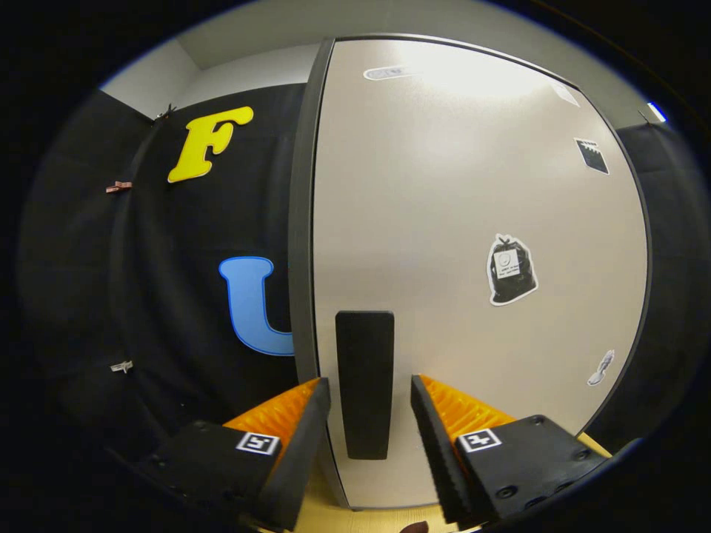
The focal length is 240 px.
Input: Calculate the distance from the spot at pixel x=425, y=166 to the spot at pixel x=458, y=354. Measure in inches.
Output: ~6.1 inches
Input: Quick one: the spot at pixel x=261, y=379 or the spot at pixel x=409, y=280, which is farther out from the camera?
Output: Farther: the spot at pixel x=261, y=379
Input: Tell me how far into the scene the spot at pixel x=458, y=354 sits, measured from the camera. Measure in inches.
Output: Close to 5.9 inches.
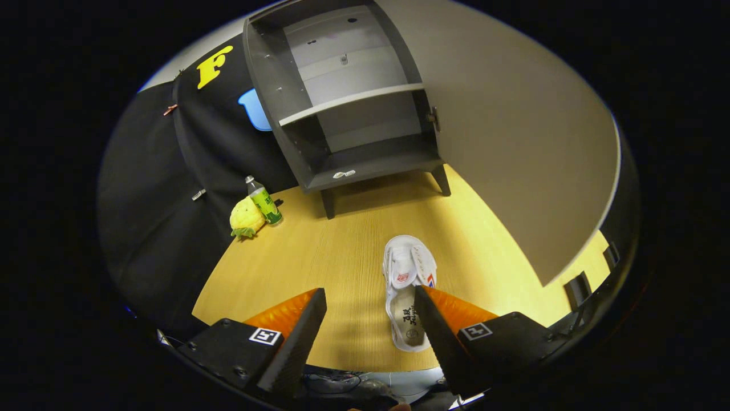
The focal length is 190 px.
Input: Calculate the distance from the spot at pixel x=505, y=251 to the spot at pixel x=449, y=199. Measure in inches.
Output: ~8.0 inches
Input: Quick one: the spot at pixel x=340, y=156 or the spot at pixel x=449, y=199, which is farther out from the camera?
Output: Farther: the spot at pixel x=340, y=156
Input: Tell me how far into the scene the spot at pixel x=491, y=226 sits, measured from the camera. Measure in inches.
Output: Close to 12.6 inches.
